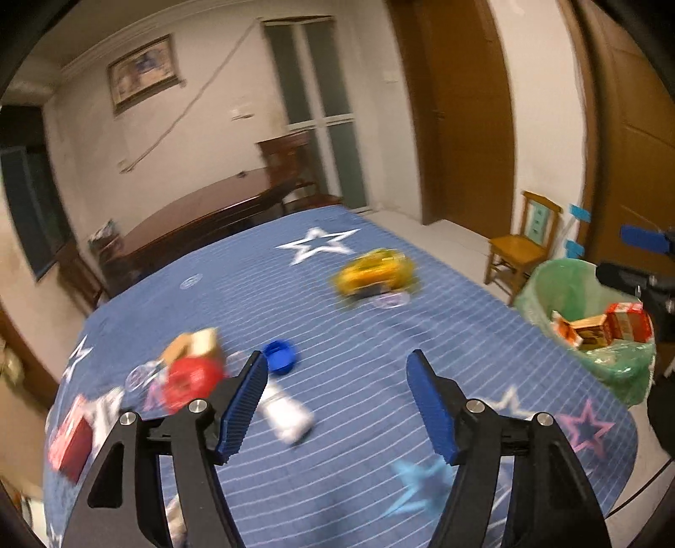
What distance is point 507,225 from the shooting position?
1469 mm

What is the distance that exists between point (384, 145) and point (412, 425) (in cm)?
242.5

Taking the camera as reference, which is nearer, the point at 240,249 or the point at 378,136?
the point at 240,249

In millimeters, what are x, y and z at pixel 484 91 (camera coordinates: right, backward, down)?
(931, -1080, -1245)

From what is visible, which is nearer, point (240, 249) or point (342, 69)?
point (240, 249)

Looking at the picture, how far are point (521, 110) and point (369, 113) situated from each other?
1.541 meters

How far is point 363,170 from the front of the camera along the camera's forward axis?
7.670ft

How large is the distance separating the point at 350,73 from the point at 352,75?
26mm

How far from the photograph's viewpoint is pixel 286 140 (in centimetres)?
171.7

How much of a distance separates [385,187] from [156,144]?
2162 mm

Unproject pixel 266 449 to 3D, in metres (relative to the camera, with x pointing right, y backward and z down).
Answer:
(-0.063, -0.193, 0.144)

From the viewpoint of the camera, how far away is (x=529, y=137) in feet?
2.878

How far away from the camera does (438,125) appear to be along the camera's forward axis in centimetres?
163.2

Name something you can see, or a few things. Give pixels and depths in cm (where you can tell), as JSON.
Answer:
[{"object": "red box", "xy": [70, 439]}, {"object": "yellow wrapper", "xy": [373, 270], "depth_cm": 32.6}, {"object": "white bottle", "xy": [287, 415], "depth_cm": 20.0}, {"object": "small yellow wooden chair", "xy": [523, 249], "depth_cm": 106.9}, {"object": "blue cap", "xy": [279, 356], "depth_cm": 27.2}, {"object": "blue star tablecloth", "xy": [380, 380], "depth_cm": 23.4}]

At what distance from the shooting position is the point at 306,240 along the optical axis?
0.506 meters

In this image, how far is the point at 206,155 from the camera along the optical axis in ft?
5.541

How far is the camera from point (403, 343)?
0.263 metres
